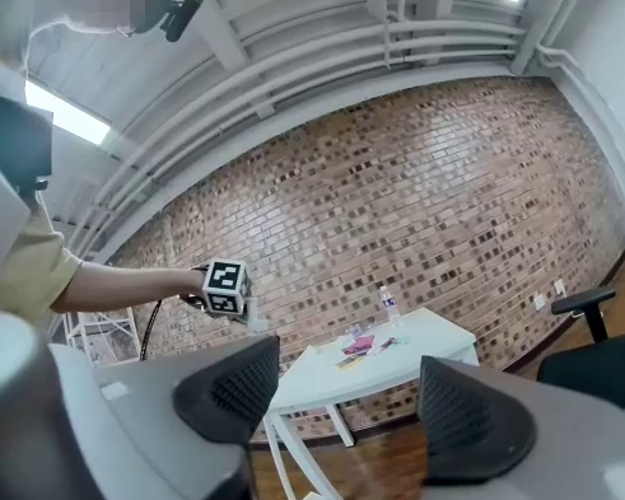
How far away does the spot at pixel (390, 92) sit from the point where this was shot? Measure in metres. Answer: Approx. 1.250 metres.
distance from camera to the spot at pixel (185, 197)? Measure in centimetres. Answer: Approx. 165.8 centimetres.
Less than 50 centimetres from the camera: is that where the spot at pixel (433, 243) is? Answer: No.
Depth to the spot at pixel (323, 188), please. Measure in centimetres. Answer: Approx. 127.9 centimetres.
